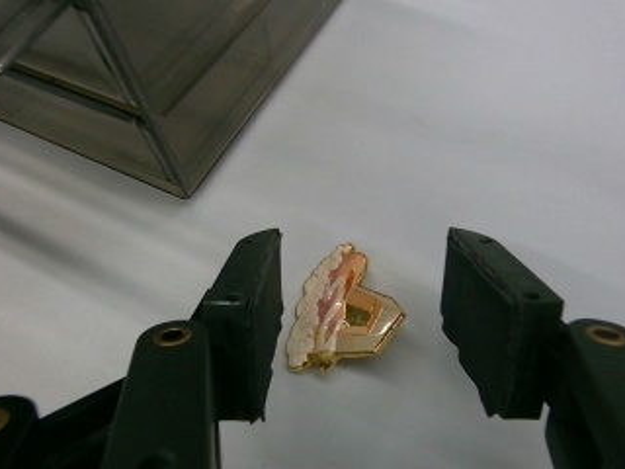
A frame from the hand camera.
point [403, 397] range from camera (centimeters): 10.9
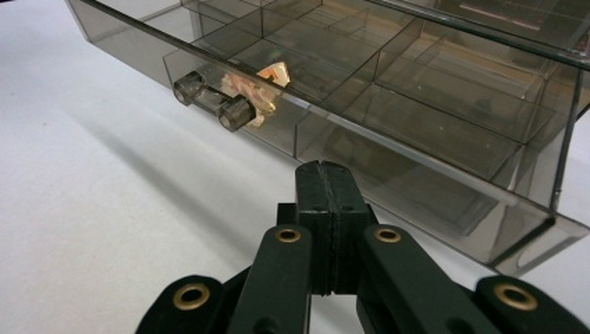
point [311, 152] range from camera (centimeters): 11.5
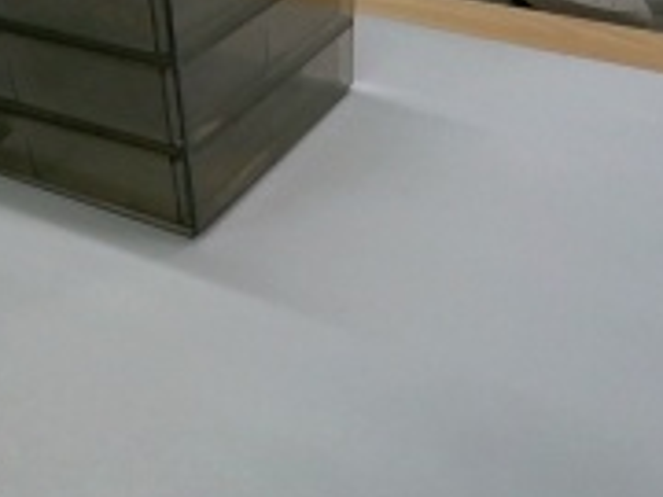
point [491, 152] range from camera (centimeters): 34.4
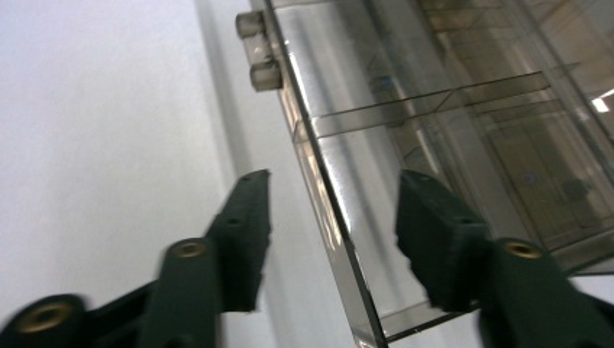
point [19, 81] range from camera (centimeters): 17.6
